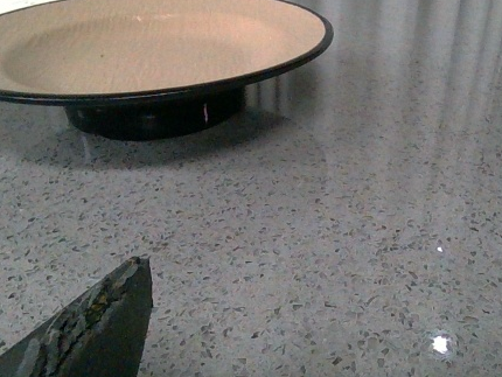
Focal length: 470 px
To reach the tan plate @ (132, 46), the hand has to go left.
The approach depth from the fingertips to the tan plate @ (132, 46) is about 254 mm.
